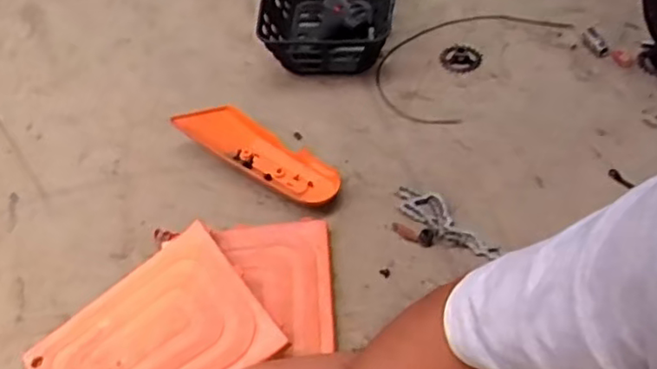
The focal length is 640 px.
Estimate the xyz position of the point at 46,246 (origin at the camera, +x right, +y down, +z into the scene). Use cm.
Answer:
(-48.3, 10.6, 110.2)

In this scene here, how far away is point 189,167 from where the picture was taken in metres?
1.185

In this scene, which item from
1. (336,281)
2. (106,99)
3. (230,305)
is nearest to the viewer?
(230,305)

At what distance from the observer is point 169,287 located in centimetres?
96.5

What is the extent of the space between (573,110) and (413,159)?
13.60 inches

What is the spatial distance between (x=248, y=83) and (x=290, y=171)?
0.960 feet

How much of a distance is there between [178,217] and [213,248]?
0.163 meters

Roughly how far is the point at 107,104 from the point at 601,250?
117.6 cm

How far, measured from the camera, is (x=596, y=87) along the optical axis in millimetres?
1291

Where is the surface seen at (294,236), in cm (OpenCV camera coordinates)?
(-5.5, 8.3, 104.0)

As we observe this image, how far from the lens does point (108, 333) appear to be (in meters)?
0.947

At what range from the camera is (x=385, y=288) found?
1.021 meters

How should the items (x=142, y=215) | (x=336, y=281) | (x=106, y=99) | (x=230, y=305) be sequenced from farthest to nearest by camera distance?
(x=106, y=99) > (x=142, y=215) > (x=336, y=281) > (x=230, y=305)

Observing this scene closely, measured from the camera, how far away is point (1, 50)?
142.7cm

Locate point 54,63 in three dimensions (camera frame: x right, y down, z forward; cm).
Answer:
(-58.9, -26.0, 138.4)

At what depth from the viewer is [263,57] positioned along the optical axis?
1410 millimetres

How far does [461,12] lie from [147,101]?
2.369 ft

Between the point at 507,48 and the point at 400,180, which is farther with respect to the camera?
the point at 507,48

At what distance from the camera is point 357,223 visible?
1.108 m

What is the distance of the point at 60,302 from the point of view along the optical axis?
103.0 cm

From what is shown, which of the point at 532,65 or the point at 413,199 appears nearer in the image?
the point at 413,199

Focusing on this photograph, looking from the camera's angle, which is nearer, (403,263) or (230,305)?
(230,305)

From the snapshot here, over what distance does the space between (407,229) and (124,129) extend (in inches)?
23.66
